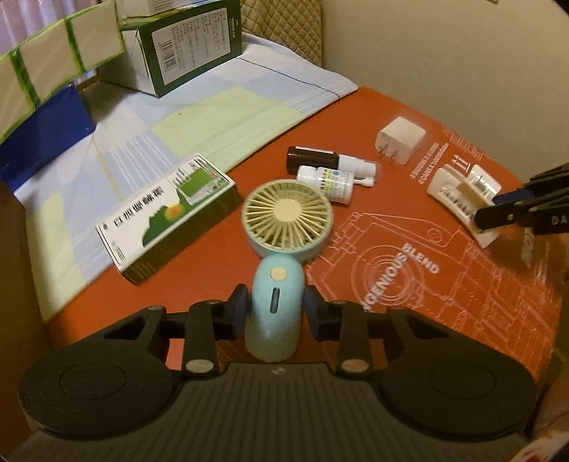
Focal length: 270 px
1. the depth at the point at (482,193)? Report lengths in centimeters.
Maybe 18.0 centimeters.
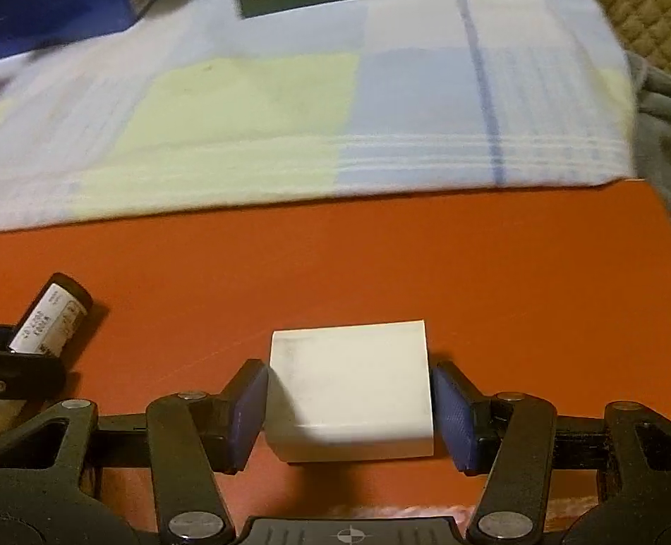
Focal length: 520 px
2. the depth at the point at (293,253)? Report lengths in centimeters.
Maybe 23.0 centimeters.
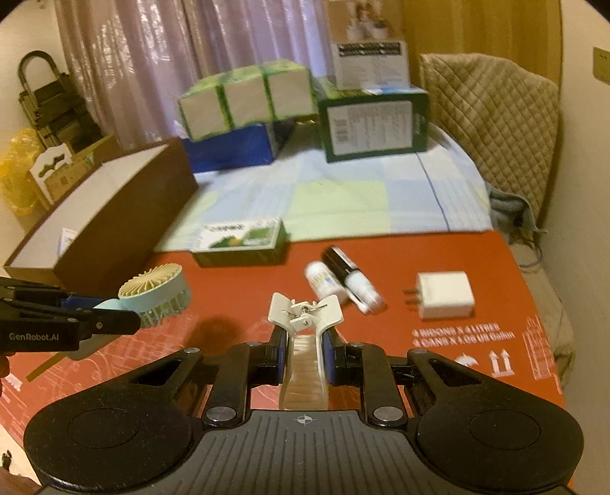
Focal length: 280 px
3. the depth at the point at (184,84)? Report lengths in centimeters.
Maybe 130.6 centimeters.
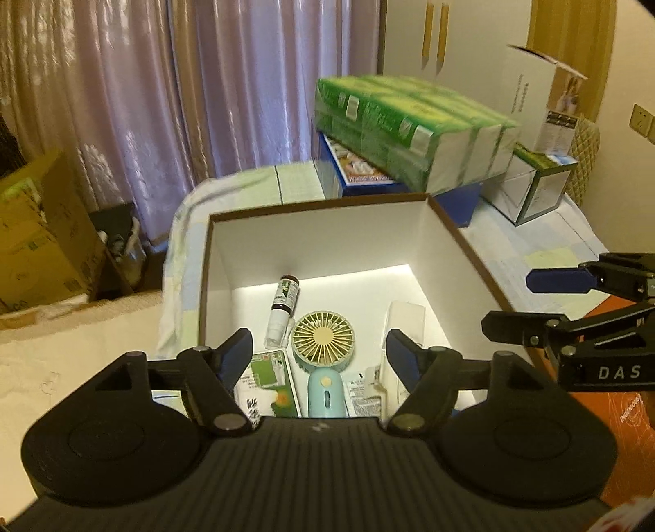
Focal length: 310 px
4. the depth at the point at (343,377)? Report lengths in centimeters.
Maybe 29.3 centimeters.
